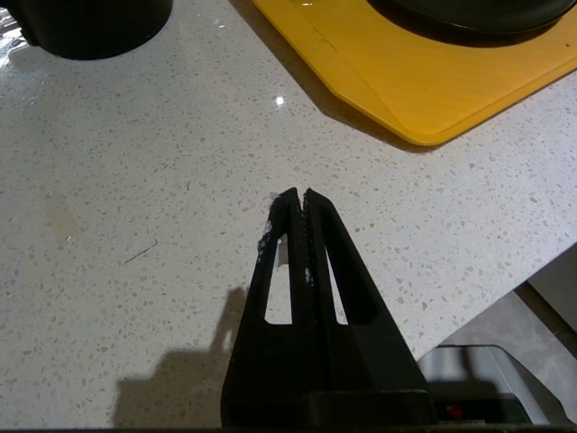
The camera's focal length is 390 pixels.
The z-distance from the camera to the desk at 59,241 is 10.6 inches.
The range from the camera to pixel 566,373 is 42.2 inches.
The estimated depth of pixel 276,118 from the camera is 12.7 inches.
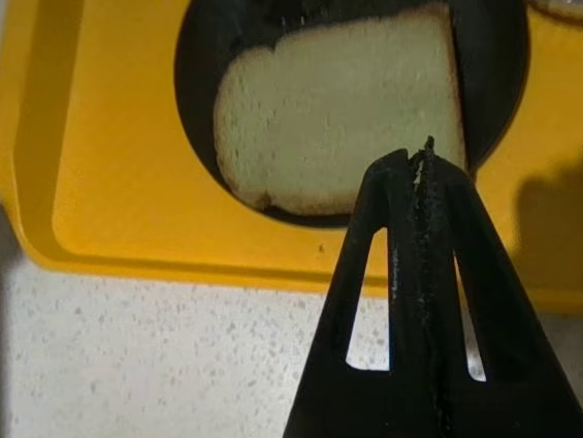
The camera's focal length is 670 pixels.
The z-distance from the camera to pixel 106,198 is 17.0 inches.
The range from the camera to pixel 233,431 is 15.2 inches.
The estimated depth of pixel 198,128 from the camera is 15.7 inches.
